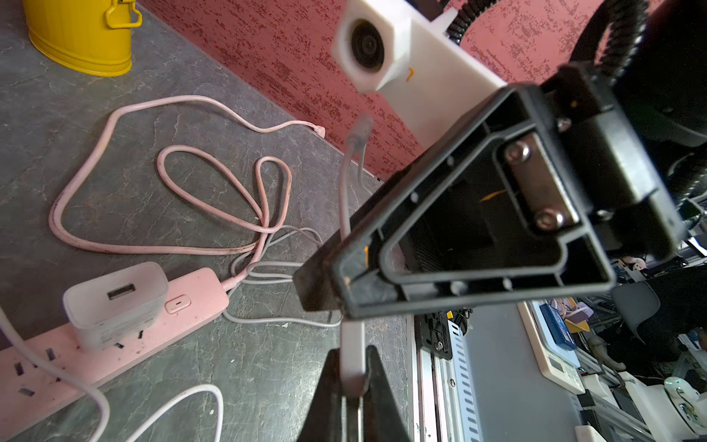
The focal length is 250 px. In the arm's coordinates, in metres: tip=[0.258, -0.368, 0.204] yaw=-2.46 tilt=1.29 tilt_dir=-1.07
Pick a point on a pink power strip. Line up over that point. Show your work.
Pink power strip: at (183, 298)
Going straight down, the gripper lands at: (351, 359)
Gap right in the image ≈ -0.072 m
Gap up in the image ≈ 0.076 m
Image right, in the arm's axes = (cos(yaw), sin(yaw)) = (cos(-2.46), sin(-2.46)) = (-0.777, -0.630)
Image up, in the arm's axes = (-sin(yaw), cos(yaw)) = (0.630, -0.777)
Move = gap right × image right + gap up × image up = -0.072 × (-0.777, -0.630) + 0.076 × (0.630, -0.777) = (0.104, -0.014) m
New position = tip + move = (0.258, -0.368) + (0.104, -0.014) = (0.362, -0.382) m
Distance to move = √(0.104² + (-0.014)²) = 0.105 m
Lined up to begin with (within 0.02 m)? 0.105 ≥ 0.02, so no
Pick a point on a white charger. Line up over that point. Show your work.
White charger: at (115, 302)
Going straight down, the gripper lands at: (351, 359)
Gap right in the image ≈ -0.100 m
Gap up in the image ≈ 0.040 m
Image right, in the arm's axes = (cos(yaw), sin(yaw)) = (cos(-2.46), sin(-2.46)) = (-0.777, -0.630)
Image up, in the arm's axes = (-sin(yaw), cos(yaw)) = (0.630, -0.777)
Move = gap right × image right + gap up × image up = -0.100 × (-0.777, -0.630) + 0.040 × (0.630, -0.777) = (0.103, 0.032) m
New position = tip + move = (0.258, -0.368) + (0.103, 0.032) = (0.361, -0.336) m
Distance to move = √(0.103² + 0.032²) = 0.108 m
Lined up to begin with (within 0.02 m)? 0.108 ≥ 0.02, so no
